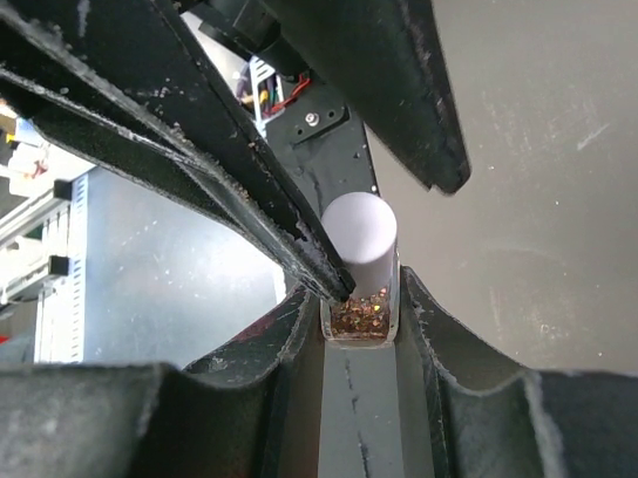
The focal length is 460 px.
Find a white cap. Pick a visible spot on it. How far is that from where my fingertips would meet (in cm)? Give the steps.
Where the fingertips would meet: at (363, 276), depth ≈ 14.9 cm
White cap: at (358, 222), depth ≈ 9.2 cm
Forward = object depth - fingertip depth = 9.2 - 14.9 = -5.7 cm
Right of the fingertips ≈ 0.0 cm
Down from the fingertips ≈ -1.8 cm
Distance = √(forward² + right² + down²) = √((-5.7)² + 0.0² + (-1.8)²) = 6.0 cm
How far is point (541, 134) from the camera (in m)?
0.348
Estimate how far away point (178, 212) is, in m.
0.552
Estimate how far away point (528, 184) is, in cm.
34.4
